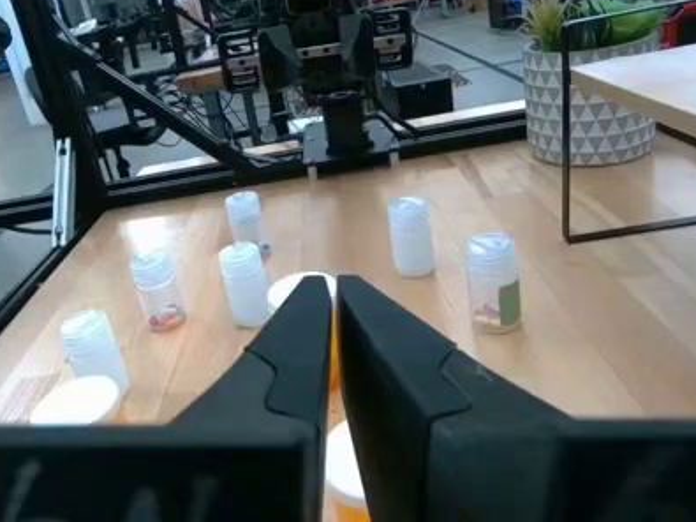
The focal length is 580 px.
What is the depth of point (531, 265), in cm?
45.8
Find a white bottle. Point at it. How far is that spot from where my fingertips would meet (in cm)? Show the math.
Where the fingertips would meet: pixel (342, 306), depth ≈ 10.9 cm
White bottle: pixel (90, 346), depth ≈ 38.3 cm
Ahead = object depth - fingertip depth = 38.3 - 10.9 = 27.4 cm
Right of the fingertips ≈ -14.1 cm
Down from the fingertips ≈ 7.4 cm
Straight-line distance = √(ahead² + right² + down²) = √(27.4² + (-14.1)² + 7.4²) = 31.7 cm
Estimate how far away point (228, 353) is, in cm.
42.7
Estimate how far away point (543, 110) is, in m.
0.629
